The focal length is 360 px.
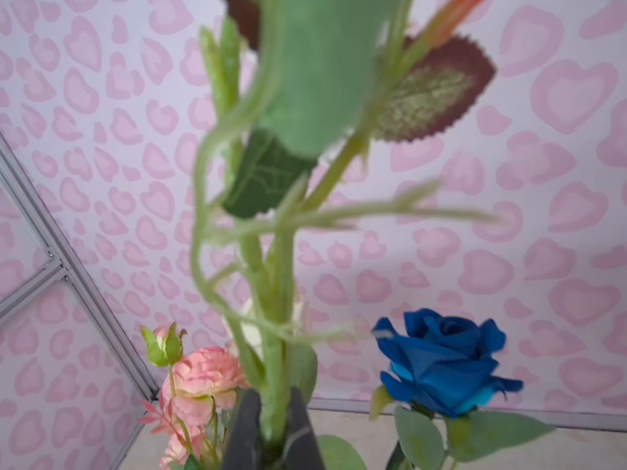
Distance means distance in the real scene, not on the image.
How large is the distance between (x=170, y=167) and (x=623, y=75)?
589mm

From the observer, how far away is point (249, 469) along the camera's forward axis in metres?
0.069

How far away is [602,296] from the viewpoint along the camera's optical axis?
0.524m

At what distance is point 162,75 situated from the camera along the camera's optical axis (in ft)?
1.653

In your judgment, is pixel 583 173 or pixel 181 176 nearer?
pixel 583 173

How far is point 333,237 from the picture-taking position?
1.893 feet

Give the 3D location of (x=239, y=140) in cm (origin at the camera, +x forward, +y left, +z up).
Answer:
(7.5, 1.6, 1.9)

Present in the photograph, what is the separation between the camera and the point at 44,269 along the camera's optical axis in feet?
2.254

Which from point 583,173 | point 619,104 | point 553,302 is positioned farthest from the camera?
point 553,302

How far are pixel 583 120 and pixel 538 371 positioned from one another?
36.2 centimetres

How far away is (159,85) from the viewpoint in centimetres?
51.2

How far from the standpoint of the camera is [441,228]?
52.8cm

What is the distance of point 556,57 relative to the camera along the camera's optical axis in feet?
1.318

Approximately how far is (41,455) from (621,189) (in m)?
1.024

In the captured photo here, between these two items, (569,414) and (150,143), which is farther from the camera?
(569,414)

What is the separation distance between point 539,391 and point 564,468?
0.316 feet

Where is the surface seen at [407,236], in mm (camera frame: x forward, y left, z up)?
(547, -132, 0)

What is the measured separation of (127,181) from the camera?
614 mm

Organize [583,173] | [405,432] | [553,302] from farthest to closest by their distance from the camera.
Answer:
[553,302], [583,173], [405,432]

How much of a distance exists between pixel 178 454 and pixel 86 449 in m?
0.680

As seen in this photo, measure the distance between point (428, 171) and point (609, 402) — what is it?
1.405 feet

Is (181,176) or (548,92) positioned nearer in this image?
(548,92)

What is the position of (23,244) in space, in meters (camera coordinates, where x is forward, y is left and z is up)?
(0.667, 0.598, -0.018)
